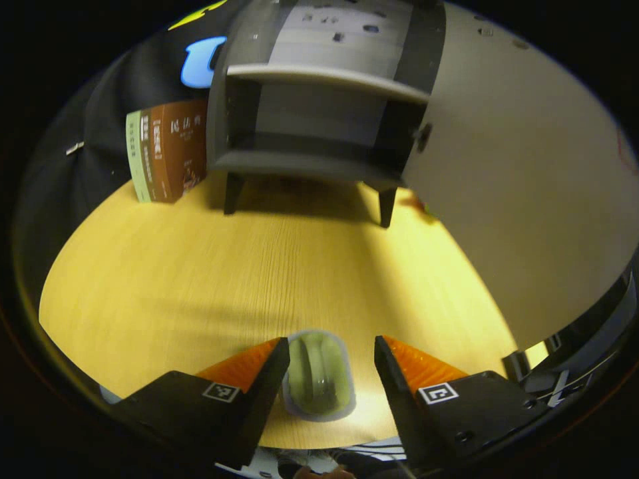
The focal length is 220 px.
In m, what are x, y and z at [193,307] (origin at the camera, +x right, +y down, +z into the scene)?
(-0.171, 0.102, 0.237)

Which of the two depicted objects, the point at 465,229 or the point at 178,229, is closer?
the point at 465,229

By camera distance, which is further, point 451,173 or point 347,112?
point 347,112

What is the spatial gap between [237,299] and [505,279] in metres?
0.317

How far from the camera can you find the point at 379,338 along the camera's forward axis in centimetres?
12.8

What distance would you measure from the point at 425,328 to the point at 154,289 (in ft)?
1.352

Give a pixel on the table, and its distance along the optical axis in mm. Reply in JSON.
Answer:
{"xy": [174, 279], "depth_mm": 263}

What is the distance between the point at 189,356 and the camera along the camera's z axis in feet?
0.596

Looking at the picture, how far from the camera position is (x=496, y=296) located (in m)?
0.151

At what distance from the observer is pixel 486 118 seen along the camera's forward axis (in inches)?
6.04

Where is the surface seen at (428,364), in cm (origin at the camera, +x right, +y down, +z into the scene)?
(6.0, 8.0, 8.8)

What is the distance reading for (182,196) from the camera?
17.10 inches

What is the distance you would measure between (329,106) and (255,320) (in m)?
0.601

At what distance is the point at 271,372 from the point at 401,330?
22.5cm

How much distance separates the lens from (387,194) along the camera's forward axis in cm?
41.5

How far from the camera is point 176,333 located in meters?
0.200

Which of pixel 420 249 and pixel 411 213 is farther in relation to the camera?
pixel 411 213

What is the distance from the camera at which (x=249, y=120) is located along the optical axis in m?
0.443
